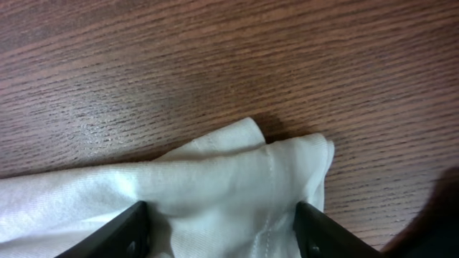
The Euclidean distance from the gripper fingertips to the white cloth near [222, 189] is 12 millimetres.
